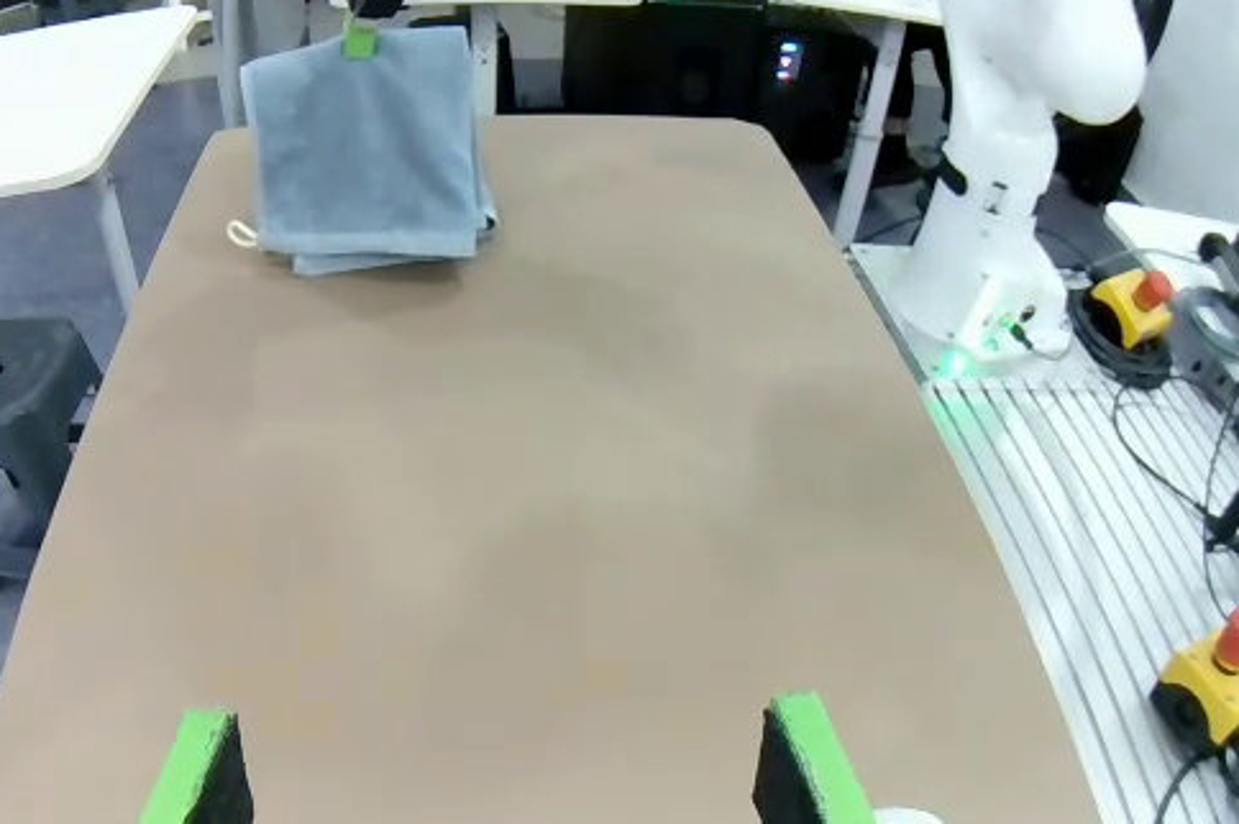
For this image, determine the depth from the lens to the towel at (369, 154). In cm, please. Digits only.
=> 68.4
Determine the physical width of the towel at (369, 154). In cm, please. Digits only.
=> 17.1
